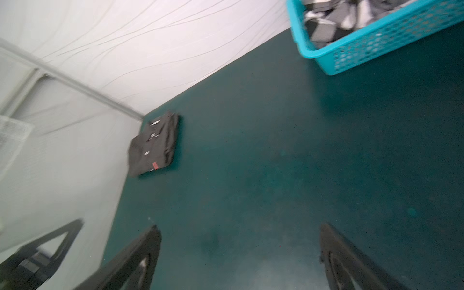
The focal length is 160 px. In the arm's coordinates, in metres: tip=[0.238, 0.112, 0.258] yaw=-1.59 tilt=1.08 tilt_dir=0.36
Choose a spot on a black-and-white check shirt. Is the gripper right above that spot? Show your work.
Black-and-white check shirt: pixel (326, 25)
Going straight down, the gripper lands at: (315, 233)
Gap right in the picture ≈ 0.111 m
Gap up in the picture ≈ 0.340 m
Picture right, in the arm's axes = (cos(yaw), sin(yaw)) = (cos(-1.59), sin(-1.59)) = (-0.019, -1.000)
Picture up, in the arm's axes = (-sin(yaw), cos(yaw)) = (1.000, -0.019)
Move = gap right × picture right + gap up × picture up = 0.111 × (-0.019, -1.000) + 0.340 × (1.000, -0.019) = (0.338, -0.117) m
Target = tip + move = (0.238, 0.112) + (0.338, -0.117) = (0.576, -0.005) m
Length of the move = √(0.338² + (-0.117)²) = 0.358 m
Lined up (within 0.02 m)? 0.358 ≥ 0.02, so no
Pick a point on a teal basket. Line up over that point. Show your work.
Teal basket: pixel (376, 42)
Going straight down, the gripper lands at: (315, 233)
Gap right in the picture ≈ 0.170 m
Gap up in the picture ≈ 0.273 m
Picture right, in the arm's axes = (cos(yaw), sin(yaw)) = (cos(-1.59), sin(-1.59)) = (-0.019, -1.000)
Picture up, in the arm's axes = (-sin(yaw), cos(yaw)) = (1.000, -0.019)
Move = gap right × picture right + gap up × picture up = 0.170 × (-0.019, -1.000) + 0.273 × (1.000, -0.019) = (0.270, -0.175) m
Target = tip + move = (0.238, 0.112) + (0.270, -0.175) = (0.508, -0.063) m
Length of the move = √(0.270² + (-0.175)²) = 0.322 m
Lined up to begin with (within 0.02 m)? 0.322 ≥ 0.02, so no
